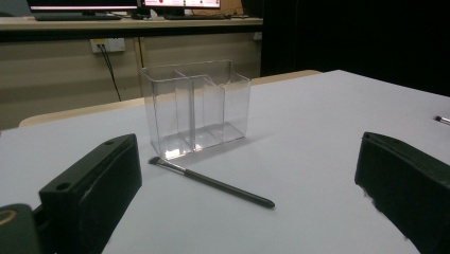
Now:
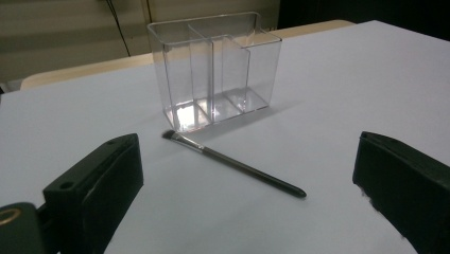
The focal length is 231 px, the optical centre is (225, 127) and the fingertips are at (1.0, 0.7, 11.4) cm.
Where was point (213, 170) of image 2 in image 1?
[193, 188]
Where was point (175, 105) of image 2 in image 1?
[161, 136]
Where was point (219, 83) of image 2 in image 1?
[200, 118]
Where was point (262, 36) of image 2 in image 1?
[235, 78]
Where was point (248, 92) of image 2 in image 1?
[226, 125]
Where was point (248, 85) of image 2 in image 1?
[226, 118]
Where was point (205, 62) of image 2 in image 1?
[187, 100]
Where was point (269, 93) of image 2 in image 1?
[244, 126]
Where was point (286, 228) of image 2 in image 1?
[256, 233]
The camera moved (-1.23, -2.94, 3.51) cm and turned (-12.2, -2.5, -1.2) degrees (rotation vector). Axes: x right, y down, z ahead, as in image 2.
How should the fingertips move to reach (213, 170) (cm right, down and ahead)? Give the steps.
Same point in image 1: (193, 188)
Lens distortion: small
With the camera's turn undone = (193, 188) rotated by (12.2, 2.5, 1.2) degrees = (203, 137)
Disparity in y = 137 - 170 = -33 px
Pixels from centre = 137 - 127 = 10 px
Depth = (focal length * move down - pixels from centre * move ahead) / disparity = (231 * (-2.94) - 10 * 3.51) / (-33) = (-679.14 - 35.1) / (-33) = -714.24 / (-33) = 21.6 cm
Right of the camera = (x - centre x) * depth / focal length = (213 - 225) * 21.6 / 231 = -1.1 cm
Down from the camera = (y - centre y) * depth / focal length = (170 - 127) * 21.6 / 231 = 4.0 cm
Offset = (right, down, depth) - fingertips = (-1.1, 4.0, 21.6) - (1.0, 0.7, 11.4) = (-2.1, 3.3, 10.2) cm
Would the fingertips close on that exact spot? no
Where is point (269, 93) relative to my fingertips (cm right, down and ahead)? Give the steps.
Same point in image 1: (244, 126)
Lens distortion: small
With the camera's turn undone = (244, 126) rotated by (12.2, 2.5, 1.2) degrees = (255, 76)
Disparity in y = 76 - 93 = -17 px
Pixels from centre = 76 - 127 = -51 px
Depth = (focal length * move down - pixels from centre * move ahead) / disparity = (231 * (-2.94) - (-51) * 3.51) / (-17) = (-679.14 - (-179.01)) / (-17) = -500.13 / (-17) = 29.4 cm
Right of the camera = (x - centre x) * depth / focal length = (269 - 225) * 29.4 / 231 = 5.6 cm
Down from the camera = (y - centre y) * depth / focal length = (93 - 127) * 29.4 / 231 = -4.3 cm
Offset = (right, down, depth) - fingertips = (5.6, -4.3, 29.4) - (1.0, 0.7, 11.4) = (4.6, -5.0, 18.0) cm
Would the fingertips close on that exact spot? no
